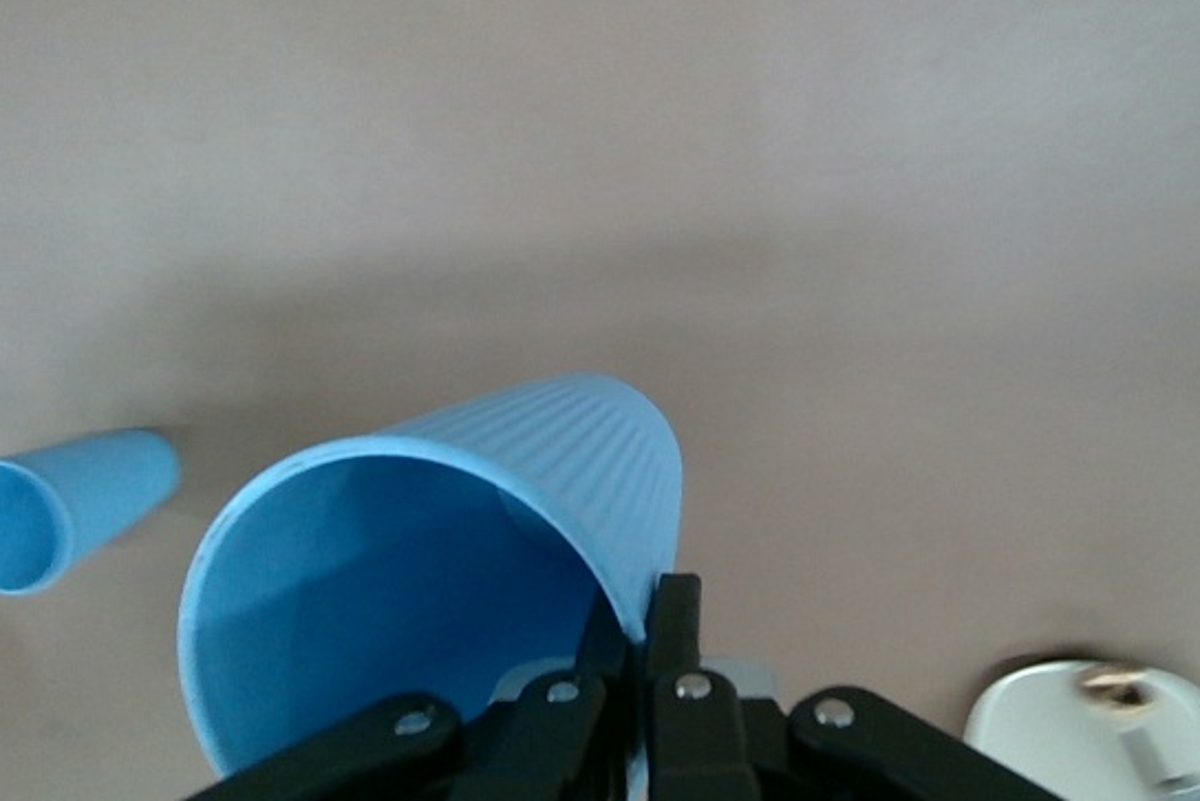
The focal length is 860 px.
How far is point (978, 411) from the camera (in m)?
0.506
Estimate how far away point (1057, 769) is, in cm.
43.6
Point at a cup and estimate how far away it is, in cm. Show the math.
Location: (69, 497)
Edges: (65, 442), (92, 551)
Apparent span = √((92 − 65)² + (551 − 442)²) = 112 px
True span ≈ 7.0 cm
Distance from the camera = focal length × true span ÷ apparent span = 860 × 7.0 ÷ 112 = 53.8 cm
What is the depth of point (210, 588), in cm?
14.3
